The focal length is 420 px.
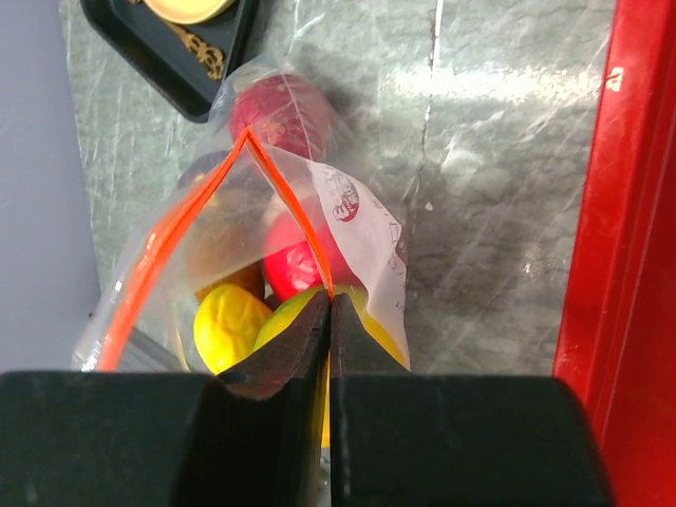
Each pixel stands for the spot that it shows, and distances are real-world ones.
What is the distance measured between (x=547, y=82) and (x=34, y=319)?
684 mm

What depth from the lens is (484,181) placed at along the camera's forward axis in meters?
0.237

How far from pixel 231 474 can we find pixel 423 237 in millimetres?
239

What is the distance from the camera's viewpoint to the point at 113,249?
0.558 meters

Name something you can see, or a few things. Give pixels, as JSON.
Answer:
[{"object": "clear floppy zip-top bag", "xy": [359, 227]}]

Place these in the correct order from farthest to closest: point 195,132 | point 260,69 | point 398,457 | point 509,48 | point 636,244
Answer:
point 195,132 > point 260,69 > point 509,48 > point 636,244 > point 398,457

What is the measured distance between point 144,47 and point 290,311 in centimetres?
33.9

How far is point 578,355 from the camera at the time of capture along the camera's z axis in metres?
0.152

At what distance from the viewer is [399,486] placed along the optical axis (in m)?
0.029

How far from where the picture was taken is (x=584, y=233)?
0.465 feet

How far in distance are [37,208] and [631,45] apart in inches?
25.94

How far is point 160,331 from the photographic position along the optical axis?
53.2cm

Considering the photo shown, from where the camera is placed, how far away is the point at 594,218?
139 millimetres

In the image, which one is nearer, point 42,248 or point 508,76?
point 508,76

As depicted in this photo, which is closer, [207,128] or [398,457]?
[398,457]

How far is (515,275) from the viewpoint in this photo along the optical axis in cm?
23.8

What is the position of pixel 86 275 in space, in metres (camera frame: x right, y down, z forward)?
(-0.393, 0.036, 0.622)

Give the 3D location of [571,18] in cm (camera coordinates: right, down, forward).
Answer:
(10.7, -11.0, 19.4)
